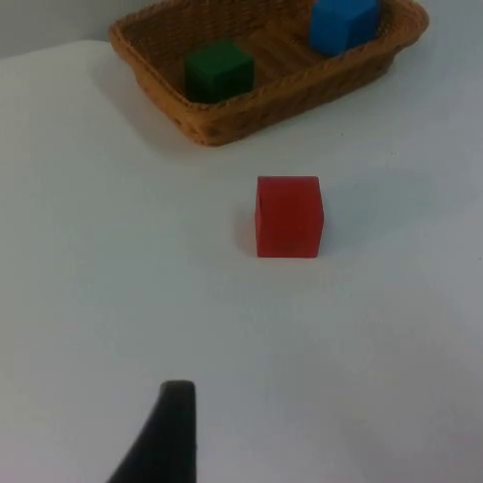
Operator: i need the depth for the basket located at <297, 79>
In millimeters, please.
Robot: about 568 millimeters
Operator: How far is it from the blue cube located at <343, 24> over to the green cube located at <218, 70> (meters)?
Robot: about 0.153 meters
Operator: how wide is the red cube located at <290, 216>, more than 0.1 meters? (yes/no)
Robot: no
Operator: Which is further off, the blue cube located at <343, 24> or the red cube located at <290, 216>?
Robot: the blue cube
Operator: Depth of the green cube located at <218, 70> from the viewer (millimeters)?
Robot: about 580 millimeters
